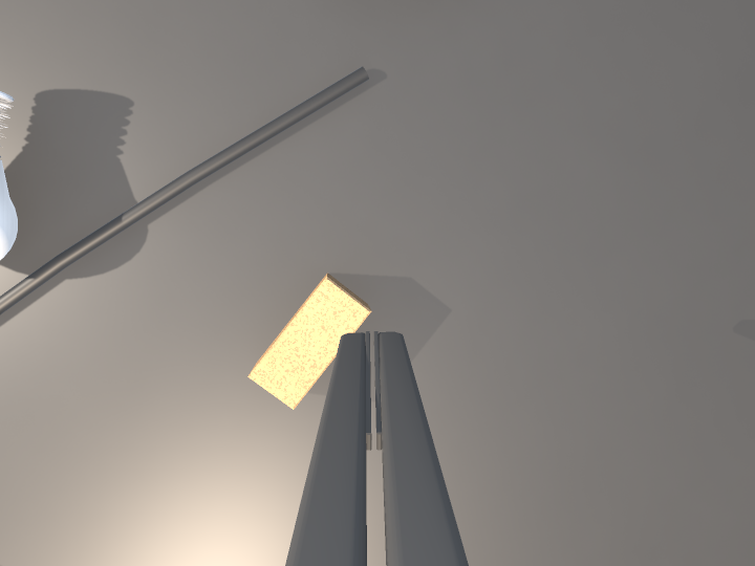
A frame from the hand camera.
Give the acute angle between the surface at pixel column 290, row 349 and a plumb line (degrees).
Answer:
90°
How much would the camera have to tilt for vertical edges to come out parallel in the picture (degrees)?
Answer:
83°
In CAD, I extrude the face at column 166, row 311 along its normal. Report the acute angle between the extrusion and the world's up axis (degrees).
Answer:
0°
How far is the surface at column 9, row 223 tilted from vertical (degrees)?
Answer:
7°
